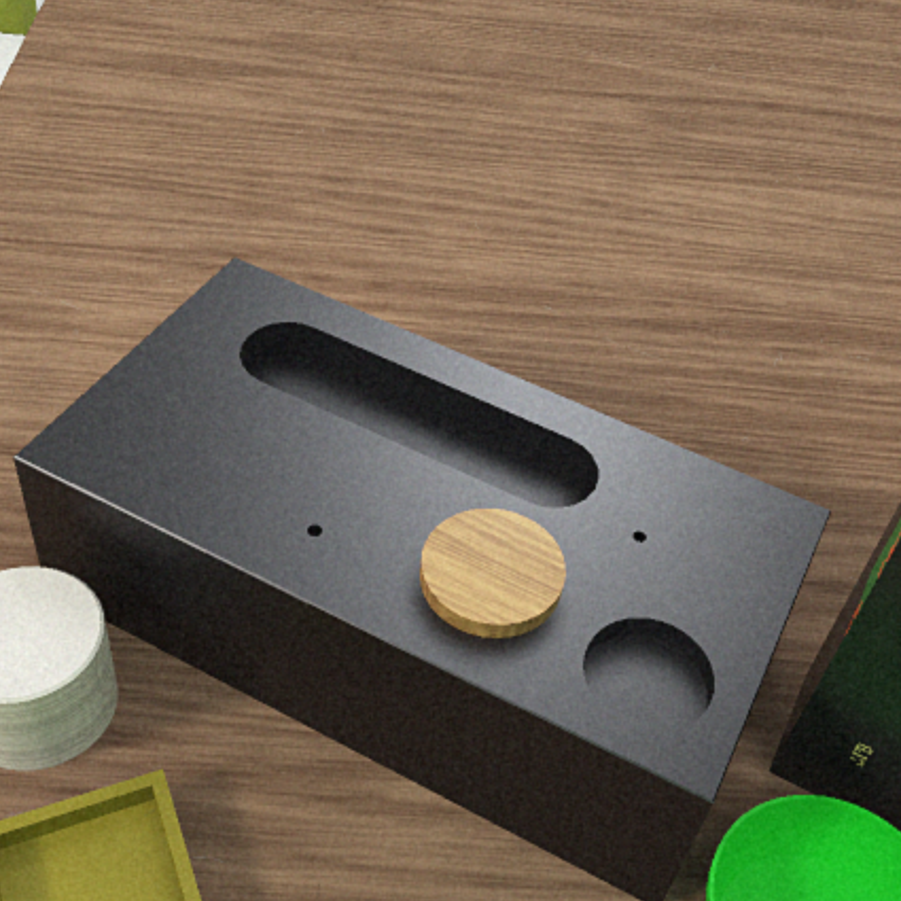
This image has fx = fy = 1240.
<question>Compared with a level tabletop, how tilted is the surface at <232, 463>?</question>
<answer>0 deg</answer>
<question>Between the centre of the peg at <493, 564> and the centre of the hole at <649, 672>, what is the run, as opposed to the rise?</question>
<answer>2 inches</answer>
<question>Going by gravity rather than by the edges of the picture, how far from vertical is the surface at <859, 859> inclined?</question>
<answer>21 deg</answer>
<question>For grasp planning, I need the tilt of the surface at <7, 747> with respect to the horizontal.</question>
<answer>90 deg</answer>
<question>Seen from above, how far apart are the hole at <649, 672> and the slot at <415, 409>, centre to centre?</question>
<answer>4 inches</answer>
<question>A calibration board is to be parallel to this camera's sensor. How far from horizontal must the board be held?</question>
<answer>43 deg</answer>
